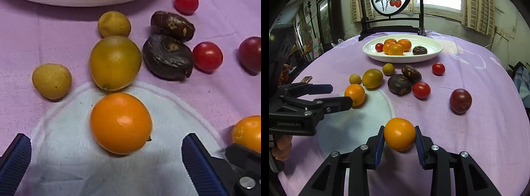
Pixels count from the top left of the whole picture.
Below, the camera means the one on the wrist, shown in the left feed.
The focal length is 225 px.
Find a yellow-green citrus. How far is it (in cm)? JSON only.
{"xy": [115, 63], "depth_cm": 15.1}
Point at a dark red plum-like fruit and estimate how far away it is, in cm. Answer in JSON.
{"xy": [255, 53], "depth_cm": 19.4}
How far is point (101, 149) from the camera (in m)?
0.144
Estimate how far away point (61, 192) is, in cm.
12.3
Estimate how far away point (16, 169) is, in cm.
9.3
